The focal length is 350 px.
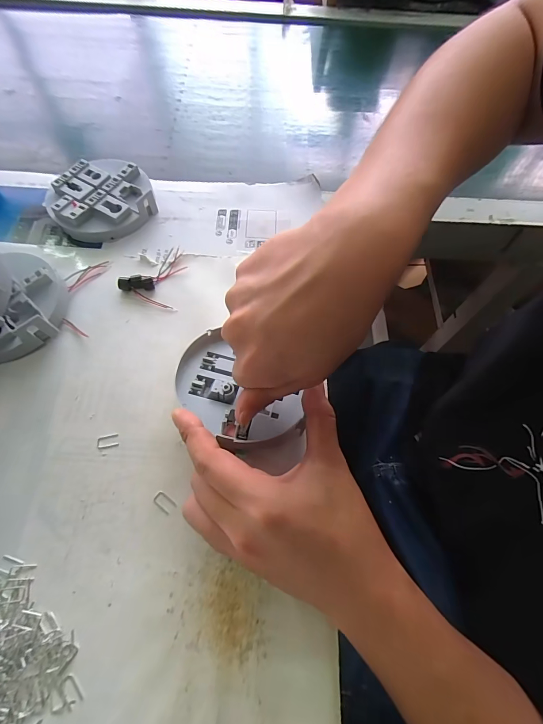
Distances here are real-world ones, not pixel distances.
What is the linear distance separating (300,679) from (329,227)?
27.1 centimetres

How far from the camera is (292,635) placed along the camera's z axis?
0.223 m

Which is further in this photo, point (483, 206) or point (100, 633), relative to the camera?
point (483, 206)

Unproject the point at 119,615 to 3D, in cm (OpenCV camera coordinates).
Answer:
(-9.8, 16.3, 22.2)

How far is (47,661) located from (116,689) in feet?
0.152

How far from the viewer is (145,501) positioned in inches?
9.94

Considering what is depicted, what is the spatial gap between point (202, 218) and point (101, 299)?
5.40 inches

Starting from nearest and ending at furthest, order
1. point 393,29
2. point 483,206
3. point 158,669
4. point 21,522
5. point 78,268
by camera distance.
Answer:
1. point 158,669
2. point 21,522
3. point 78,268
4. point 483,206
5. point 393,29

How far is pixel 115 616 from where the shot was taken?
0.222 meters

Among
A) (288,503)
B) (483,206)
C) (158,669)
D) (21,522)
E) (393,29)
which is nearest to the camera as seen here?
(288,503)

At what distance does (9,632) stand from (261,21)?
0.823m

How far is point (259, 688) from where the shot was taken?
0.695 ft

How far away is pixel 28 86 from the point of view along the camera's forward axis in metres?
0.471

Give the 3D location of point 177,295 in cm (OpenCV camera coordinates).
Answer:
(-8.8, -6.2, 32.5)

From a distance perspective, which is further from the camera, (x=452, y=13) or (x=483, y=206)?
(x=452, y=13)

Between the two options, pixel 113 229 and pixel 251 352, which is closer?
pixel 251 352

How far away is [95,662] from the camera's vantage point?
0.213 m

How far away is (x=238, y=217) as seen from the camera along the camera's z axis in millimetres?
369

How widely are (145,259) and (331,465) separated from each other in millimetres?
261

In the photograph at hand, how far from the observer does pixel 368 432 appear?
395 millimetres

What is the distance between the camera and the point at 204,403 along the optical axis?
0.843ft

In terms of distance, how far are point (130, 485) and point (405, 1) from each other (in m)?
0.828

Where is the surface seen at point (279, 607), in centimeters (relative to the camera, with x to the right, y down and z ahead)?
(0.5, 16.3, 22.8)
